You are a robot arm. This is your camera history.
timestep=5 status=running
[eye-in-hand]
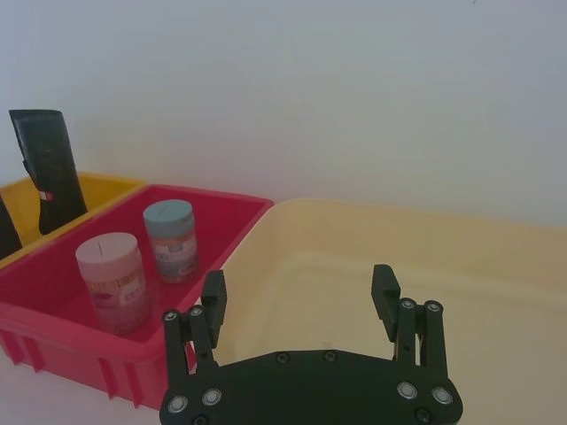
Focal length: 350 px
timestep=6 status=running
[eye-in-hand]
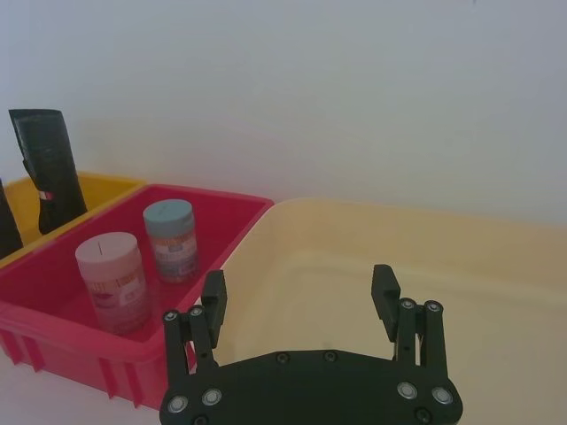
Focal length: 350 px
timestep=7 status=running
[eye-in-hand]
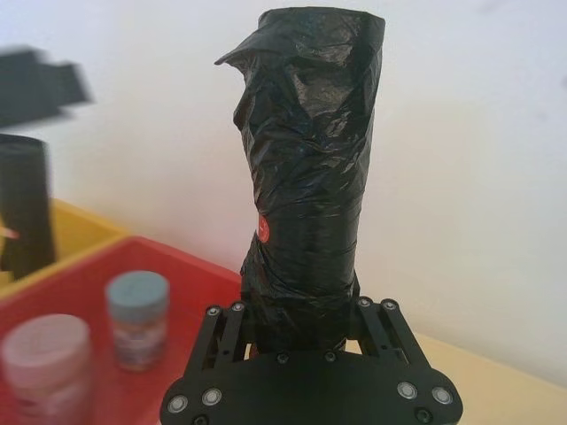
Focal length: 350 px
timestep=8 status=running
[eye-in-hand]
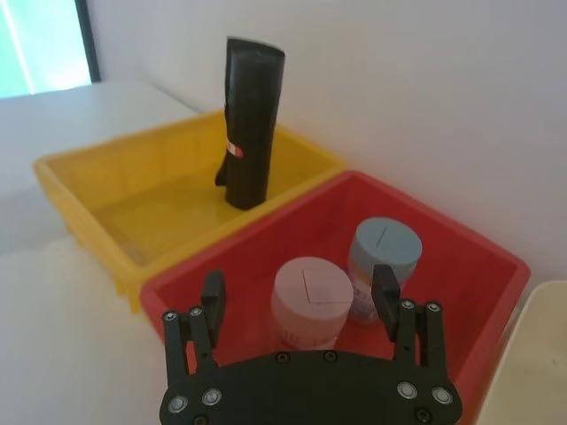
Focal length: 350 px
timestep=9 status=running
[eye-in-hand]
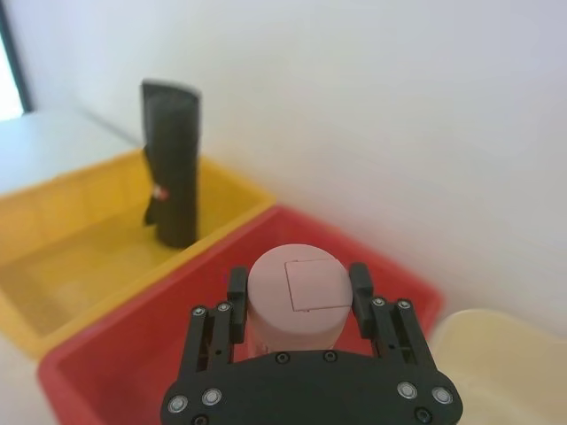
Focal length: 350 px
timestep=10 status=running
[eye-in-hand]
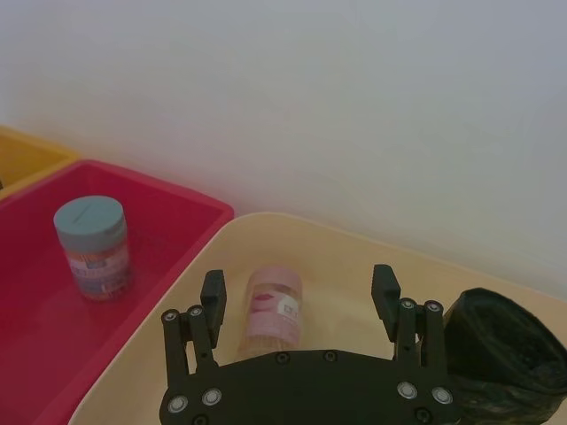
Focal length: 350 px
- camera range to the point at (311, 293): 13.3 inches
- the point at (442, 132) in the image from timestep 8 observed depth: 12.5 inches
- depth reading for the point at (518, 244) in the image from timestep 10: 11.5 inches
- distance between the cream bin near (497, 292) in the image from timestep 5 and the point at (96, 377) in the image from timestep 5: 14.8 inches
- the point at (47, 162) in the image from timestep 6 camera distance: 15.2 inches
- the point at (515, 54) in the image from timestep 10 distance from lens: 8.6 inches
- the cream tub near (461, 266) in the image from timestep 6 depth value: 14.7 inches
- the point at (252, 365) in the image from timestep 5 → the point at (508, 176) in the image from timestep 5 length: 13.5 inches
